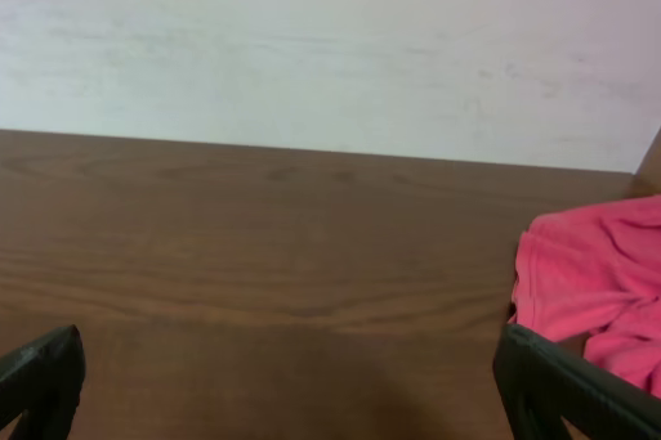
**Question:** How far ahead of your fingertips is the coral-red garment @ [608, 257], counting only the way the gripper faces?
**Answer:** ~0.282 meters

**Question:** Looking at the gripper, is the coral-red garment off to its left or its right?
**Answer:** Right

